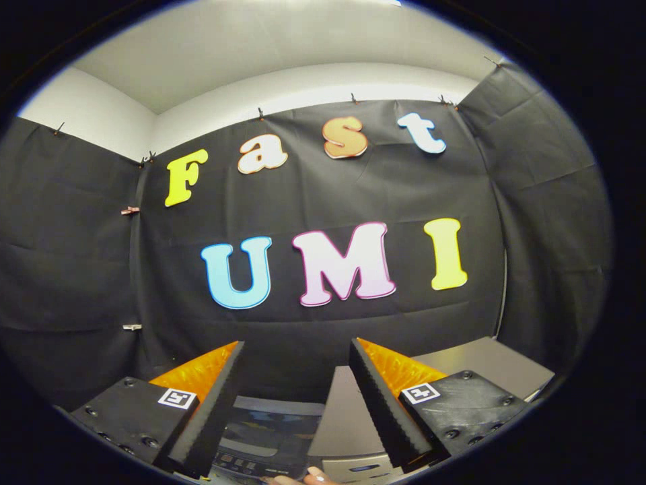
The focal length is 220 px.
Which sits in front relative to the camera, point (371, 123) or point (361, 271)? -> point (361, 271)
Which is closer to the camera if you compare point (196, 151) and point (126, 337)? -> point (126, 337)
What depth does the camera see point (416, 298) at (millimetres)? -> 709
From the viewpoint of this shot, is point (309, 149) under 440 millimetres away? (Y/N) -> N
So how far away from us is point (338, 188) in this picture (millimetres)? -> 815
